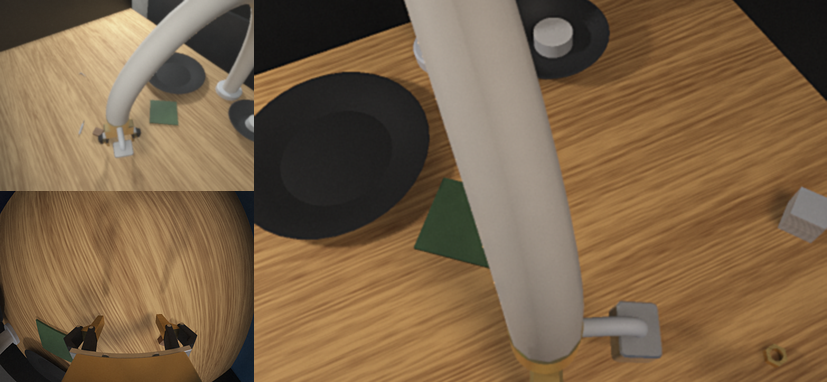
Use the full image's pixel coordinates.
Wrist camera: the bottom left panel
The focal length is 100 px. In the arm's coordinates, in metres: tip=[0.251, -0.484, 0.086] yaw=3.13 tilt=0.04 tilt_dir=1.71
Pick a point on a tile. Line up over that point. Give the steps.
Tile: pixel (53, 341)
Going straight down, the gripper lands at: (129, 312)
Error right in the image ≈ -0.168 m
Error up in the image ≈ -0.077 m
Image right, in the arm's axes = (cos(yaw), sin(yaw)) = (cos(3.13), sin(3.13)) = (-1.000, 0.012)
Image up, in the arm's axes = (-sin(yaw), cos(yaw)) = (-0.012, -1.000)
Move = error right × image right + error up × image up = -0.168 × (-1.000, 0.012) + (-0.077) × (-0.012, -1.000) = (0.169, 0.075) m
Target = tip + move = (0.251, -0.484) + (0.169, 0.075) = (0.420, -0.409) m
Length of the move = √(0.169² + 0.075²) = 0.185 m
Already lined up (within 0.02 m)? 0.185 ≥ 0.02, so no
